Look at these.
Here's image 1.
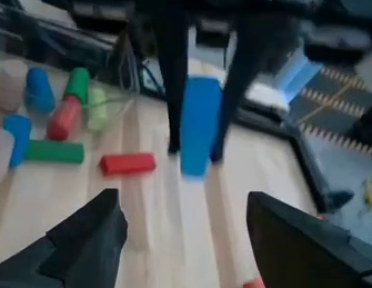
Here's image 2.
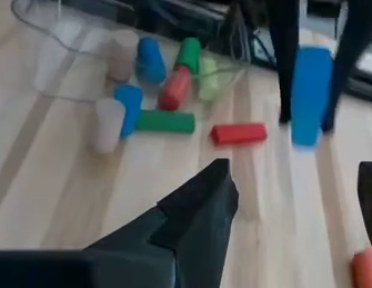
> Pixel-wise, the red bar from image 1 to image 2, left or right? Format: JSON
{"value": "right"}
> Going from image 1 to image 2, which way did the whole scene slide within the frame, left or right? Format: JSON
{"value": "right"}
